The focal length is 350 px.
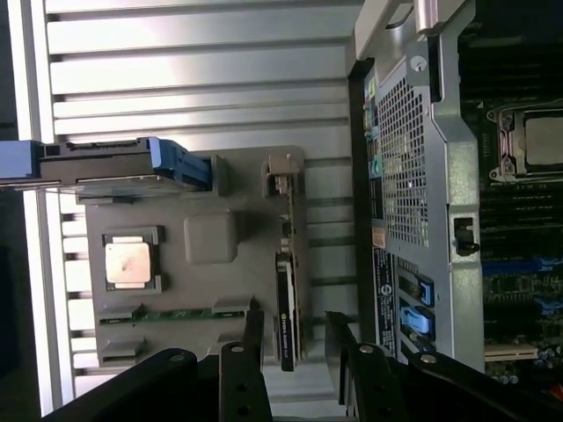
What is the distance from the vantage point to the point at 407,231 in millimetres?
240

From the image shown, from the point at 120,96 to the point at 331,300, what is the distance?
0.296 meters

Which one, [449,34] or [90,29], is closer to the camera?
[449,34]

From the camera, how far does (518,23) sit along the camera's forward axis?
286 mm

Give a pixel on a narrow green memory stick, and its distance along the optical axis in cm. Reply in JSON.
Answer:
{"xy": [171, 315], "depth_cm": 33.1}

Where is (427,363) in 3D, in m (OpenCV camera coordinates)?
(0.041, 0.042, 0.096)

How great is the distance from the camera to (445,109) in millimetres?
191

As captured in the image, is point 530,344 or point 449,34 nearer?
point 449,34

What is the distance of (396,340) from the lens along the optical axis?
330mm

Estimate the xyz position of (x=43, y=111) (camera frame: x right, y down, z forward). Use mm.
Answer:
(-239, -105, 346)

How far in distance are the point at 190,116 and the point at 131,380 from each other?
30.1cm

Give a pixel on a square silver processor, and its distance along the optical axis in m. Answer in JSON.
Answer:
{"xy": [127, 262], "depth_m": 0.326}

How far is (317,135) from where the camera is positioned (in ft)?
1.136

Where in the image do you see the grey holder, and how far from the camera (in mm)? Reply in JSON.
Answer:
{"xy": [237, 282], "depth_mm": 344}

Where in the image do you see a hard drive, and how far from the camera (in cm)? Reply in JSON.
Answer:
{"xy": [114, 167], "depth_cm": 19.1}

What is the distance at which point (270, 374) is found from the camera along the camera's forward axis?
1.162ft

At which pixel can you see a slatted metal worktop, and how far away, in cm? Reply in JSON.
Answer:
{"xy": [193, 79], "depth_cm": 34.5}

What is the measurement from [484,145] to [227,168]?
0.246 meters

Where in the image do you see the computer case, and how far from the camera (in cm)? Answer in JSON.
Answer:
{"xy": [441, 176], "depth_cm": 18.3}

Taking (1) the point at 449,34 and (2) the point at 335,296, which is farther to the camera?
(2) the point at 335,296

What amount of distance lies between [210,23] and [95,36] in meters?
0.117

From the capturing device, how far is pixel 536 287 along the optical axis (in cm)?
33.0

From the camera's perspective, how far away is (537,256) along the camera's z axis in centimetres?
32.8
